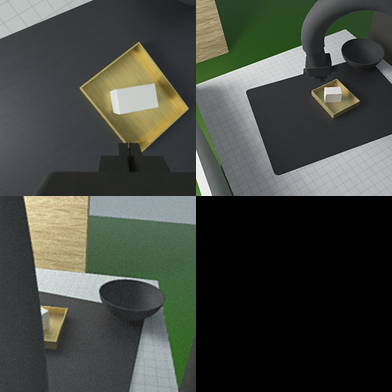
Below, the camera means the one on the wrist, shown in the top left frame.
Distance, point (50, 134) to the tray at (133, 75)?
1) 2.7 in 2) 4.2 in 3) 6.6 in 4) 10.3 in
=> 3) 6.6 in
Depth-wise, the block at (134, 99) or the tray at (133, 75): which comes first?
1) the block 2) the tray
=> 1) the block
What's the distance to point (10, 35) from the camera position?
1) 10.3 in 2) 52.5 in 3) 17.7 in 4) 30.5 in
=> 1) 10.3 in
For the log: distance between point (122, 29) and the block at (134, 99)?
1) 10.4 in 2) 2.7 in 3) 5.3 in 4) 20.6 in
=> 3) 5.3 in
